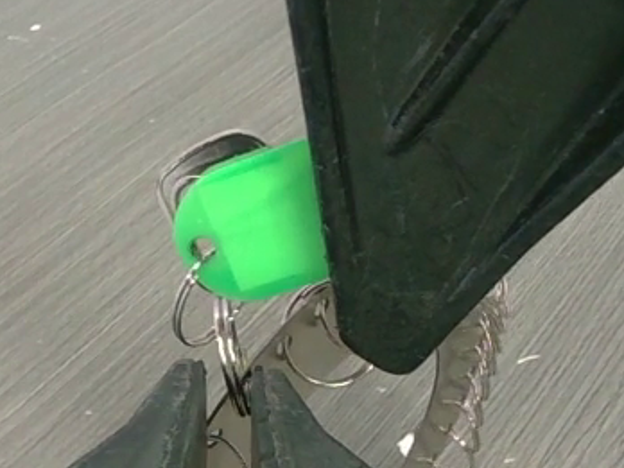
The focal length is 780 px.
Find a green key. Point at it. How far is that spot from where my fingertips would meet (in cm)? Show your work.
Where the fingertips would meet: pixel (226, 383), depth: about 14.9 cm
Green key: pixel (248, 208), depth: about 11.6 cm
Forward = object depth - fingertip depth = 11.6 - 14.9 = -3.3 cm
Right of the fingertips: about 0.4 cm
Down from the fingertips: about -3.0 cm
Total distance = sqrt(forward^2 + right^2 + down^2) = sqrt((-3.3)^2 + 0.4^2 + (-3.0)^2) = 4.5 cm
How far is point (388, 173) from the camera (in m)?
0.10
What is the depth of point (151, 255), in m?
0.39
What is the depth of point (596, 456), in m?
0.28
